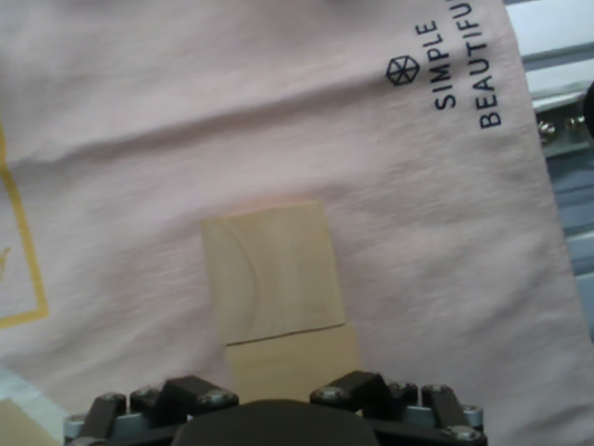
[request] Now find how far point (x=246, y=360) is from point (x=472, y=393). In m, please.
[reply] Somewhere around 0.138 metres.
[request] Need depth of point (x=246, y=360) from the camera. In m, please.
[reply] Somewhere near 0.273 metres.
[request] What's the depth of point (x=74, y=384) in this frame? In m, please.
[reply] 0.326 metres, roughly.
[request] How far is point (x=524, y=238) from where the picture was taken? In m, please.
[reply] It's roughly 0.332 metres from the lens.
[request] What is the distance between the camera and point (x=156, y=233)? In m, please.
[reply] About 0.329 metres from the camera.
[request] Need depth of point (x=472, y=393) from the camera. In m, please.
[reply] Roughly 0.332 metres.
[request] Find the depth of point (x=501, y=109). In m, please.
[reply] That's 0.330 metres.
